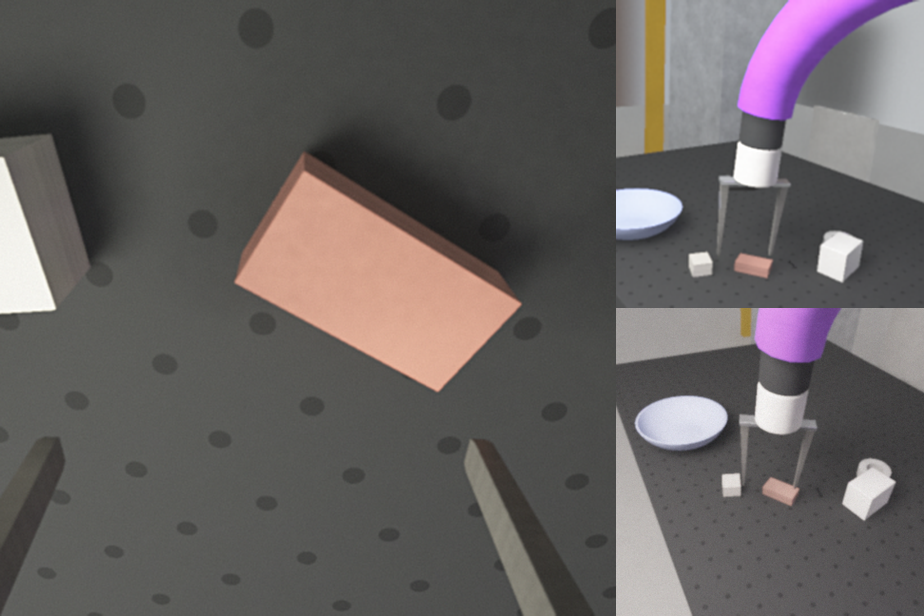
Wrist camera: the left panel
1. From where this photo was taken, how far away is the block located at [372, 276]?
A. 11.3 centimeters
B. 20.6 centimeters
A
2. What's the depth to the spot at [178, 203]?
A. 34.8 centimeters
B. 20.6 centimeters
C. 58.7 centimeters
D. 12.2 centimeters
D
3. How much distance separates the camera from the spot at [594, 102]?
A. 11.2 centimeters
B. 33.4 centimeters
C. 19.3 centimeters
A
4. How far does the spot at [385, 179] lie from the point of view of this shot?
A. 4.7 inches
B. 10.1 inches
A
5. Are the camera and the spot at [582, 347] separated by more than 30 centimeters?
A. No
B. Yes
A
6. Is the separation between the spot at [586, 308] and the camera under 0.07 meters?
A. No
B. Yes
A
